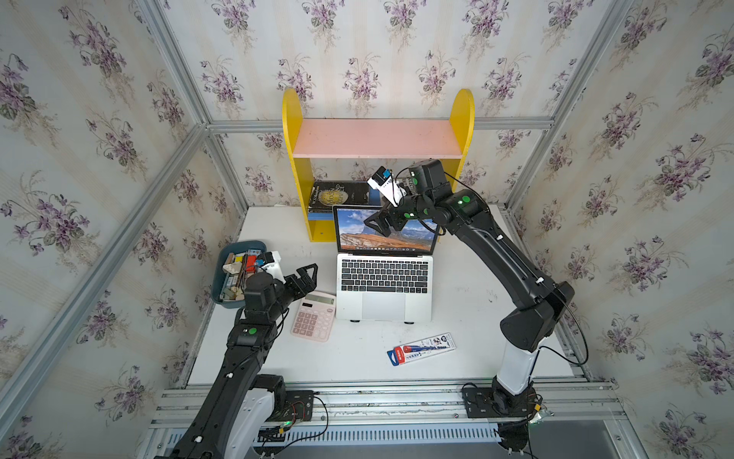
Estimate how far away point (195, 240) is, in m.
0.931
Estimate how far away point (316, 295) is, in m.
0.916
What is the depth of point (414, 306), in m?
0.889
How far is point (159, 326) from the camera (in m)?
0.768
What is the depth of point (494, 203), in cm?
128.2
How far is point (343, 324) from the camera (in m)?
0.892
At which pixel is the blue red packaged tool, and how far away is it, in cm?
(430, 346), 83.6 cm
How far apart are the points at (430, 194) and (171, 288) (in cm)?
78.5
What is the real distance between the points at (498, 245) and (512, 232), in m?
0.767
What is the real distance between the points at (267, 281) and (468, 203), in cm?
44.5
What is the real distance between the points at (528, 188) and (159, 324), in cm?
137.3
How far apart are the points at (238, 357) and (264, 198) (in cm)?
84.0
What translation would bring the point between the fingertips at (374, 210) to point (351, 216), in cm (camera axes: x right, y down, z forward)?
-6.3, 1.3, 2.2
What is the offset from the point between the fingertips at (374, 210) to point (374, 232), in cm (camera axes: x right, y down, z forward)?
0.1, 5.7, 7.0
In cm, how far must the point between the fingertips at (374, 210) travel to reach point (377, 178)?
13.8
